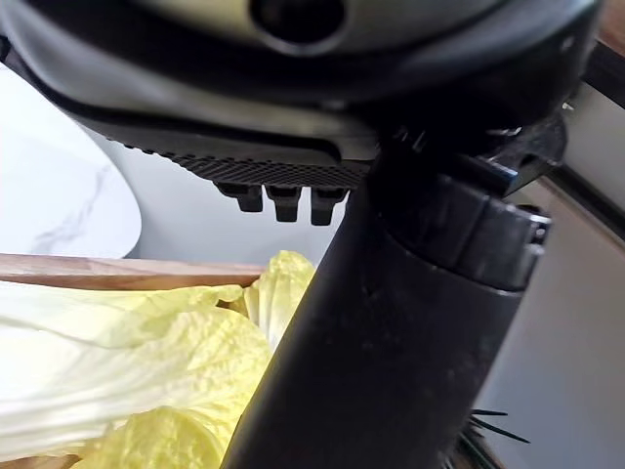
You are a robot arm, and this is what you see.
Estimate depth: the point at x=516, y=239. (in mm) About 50mm from the camera.
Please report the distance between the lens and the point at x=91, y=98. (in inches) That's 1.9in.
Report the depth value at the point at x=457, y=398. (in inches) 2.1in, roughly.
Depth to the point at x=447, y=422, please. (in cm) Depth: 5.4cm.
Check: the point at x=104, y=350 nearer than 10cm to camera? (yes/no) no
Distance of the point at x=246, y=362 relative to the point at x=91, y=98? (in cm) I'd say 17.8cm.
